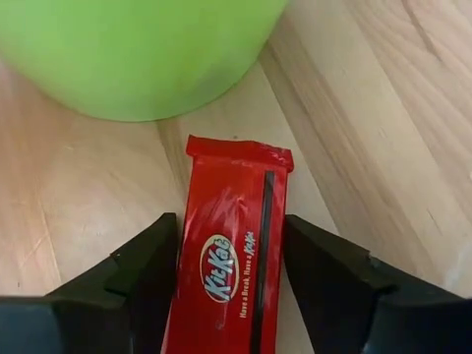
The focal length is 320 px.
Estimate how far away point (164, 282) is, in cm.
8.2
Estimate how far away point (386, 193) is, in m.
0.111
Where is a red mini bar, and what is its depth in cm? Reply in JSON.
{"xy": [223, 310], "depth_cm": 8.8}
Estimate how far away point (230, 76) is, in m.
0.107
